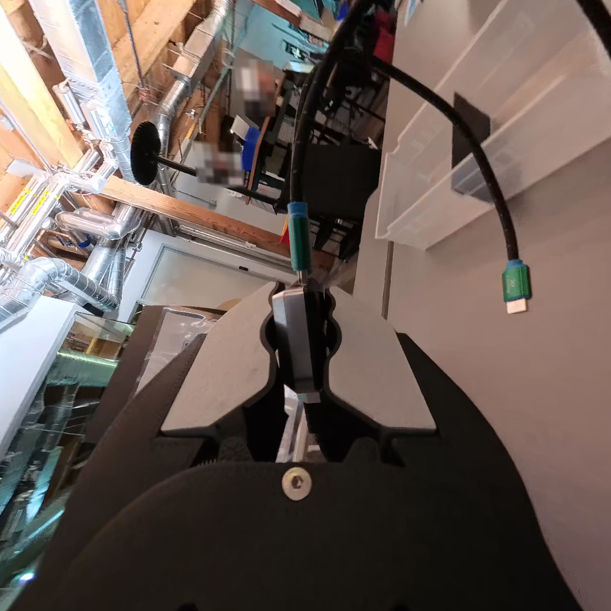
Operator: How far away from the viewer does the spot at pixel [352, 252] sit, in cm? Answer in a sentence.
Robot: The spot at pixel [352, 252] has a depth from the camera of 274.8 centimetres.
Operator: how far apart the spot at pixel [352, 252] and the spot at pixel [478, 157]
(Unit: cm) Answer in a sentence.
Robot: In the real scene, the spot at pixel [352, 252] and the spot at pixel [478, 157] are separated by 265.5 centimetres, point to point.
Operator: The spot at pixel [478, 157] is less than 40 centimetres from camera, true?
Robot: Yes
